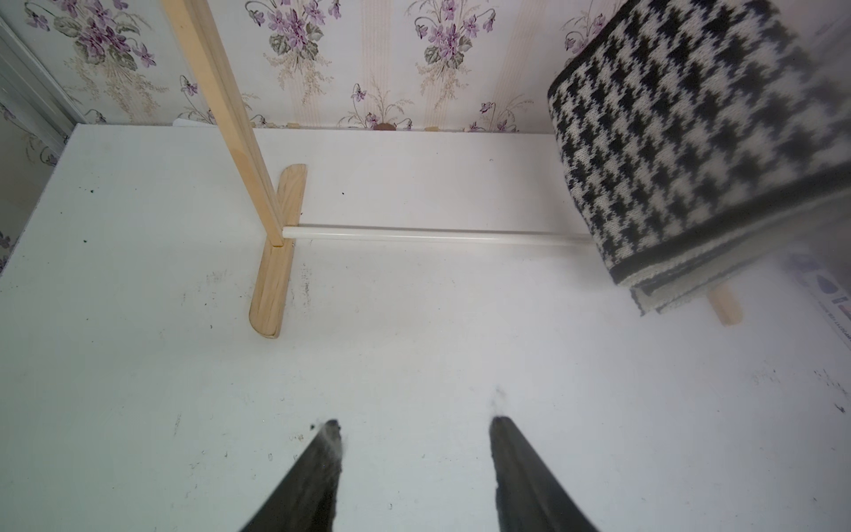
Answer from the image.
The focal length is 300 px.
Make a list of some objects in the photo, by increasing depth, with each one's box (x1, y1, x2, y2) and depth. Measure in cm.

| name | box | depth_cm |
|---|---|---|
| wooden garment rack | [162, 0, 742, 338] | 17.2 |
| black white houndstooth scarf | [548, 0, 851, 311] | 22.2 |

